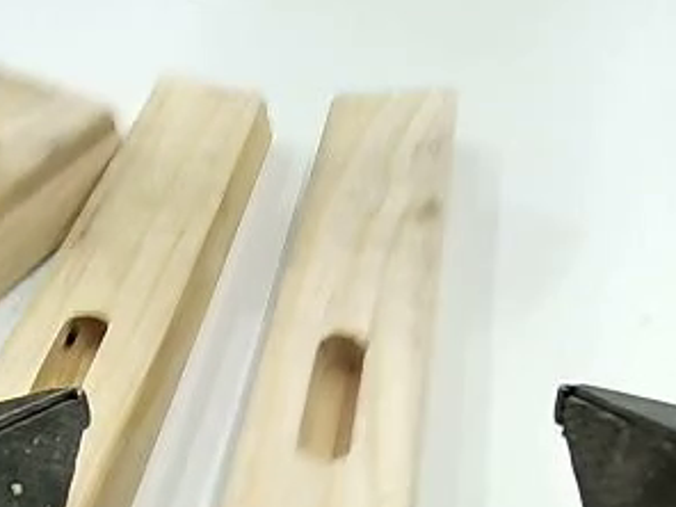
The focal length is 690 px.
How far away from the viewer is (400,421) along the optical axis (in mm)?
134

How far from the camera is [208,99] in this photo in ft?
0.712

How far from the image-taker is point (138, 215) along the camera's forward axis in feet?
0.605

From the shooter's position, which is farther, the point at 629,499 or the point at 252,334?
the point at 252,334

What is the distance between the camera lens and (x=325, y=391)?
0.147 metres

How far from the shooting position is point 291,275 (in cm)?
16.6

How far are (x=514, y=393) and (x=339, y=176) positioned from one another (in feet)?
0.238

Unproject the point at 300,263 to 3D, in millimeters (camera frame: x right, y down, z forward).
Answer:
(-9, 3, 168)

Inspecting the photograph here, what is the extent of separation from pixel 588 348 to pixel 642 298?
0.073 feet

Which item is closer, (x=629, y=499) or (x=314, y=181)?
(x=629, y=499)

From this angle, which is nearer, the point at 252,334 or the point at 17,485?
the point at 17,485

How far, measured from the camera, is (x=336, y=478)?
0.127m

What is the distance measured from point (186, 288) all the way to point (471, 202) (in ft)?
0.284

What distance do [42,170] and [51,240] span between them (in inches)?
0.81

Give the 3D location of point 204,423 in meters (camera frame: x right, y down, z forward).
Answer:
(-0.032, 0.040, 0.160)

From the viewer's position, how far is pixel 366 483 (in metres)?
0.125

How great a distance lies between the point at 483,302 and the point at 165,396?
0.083 metres

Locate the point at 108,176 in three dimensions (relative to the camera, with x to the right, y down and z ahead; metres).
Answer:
(-0.063, -0.020, 0.196)

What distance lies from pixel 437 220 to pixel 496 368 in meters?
0.039

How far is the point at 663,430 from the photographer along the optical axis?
7.3cm

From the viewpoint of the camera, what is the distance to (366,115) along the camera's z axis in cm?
20.5
